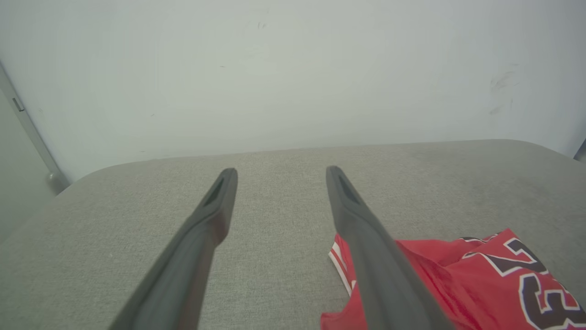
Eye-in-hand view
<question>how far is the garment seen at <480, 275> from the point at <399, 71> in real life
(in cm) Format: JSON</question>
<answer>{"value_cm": 57.4}</answer>
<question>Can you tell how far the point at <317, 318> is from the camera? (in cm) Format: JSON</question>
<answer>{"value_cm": 20.3}</answer>
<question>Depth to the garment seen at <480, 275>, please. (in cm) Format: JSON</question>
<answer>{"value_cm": 19.3}</answer>
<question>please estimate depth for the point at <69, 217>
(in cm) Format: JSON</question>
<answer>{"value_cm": 32.7}</answer>
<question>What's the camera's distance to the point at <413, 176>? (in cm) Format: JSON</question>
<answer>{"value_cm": 38.9}</answer>
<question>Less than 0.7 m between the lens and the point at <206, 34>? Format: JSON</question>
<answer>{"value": true}</answer>
